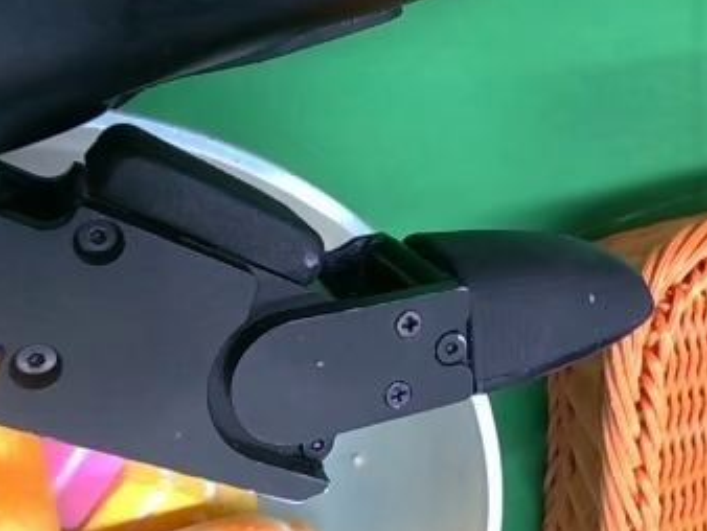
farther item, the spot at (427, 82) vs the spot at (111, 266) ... The spot at (427, 82)
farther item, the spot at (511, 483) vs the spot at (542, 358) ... The spot at (511, 483)
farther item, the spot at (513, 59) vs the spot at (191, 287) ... The spot at (513, 59)
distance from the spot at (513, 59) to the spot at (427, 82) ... 3 centimetres
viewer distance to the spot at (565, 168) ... 29 centimetres
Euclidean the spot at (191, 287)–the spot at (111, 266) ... 1 centimetre
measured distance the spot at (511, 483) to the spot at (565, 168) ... 12 centimetres
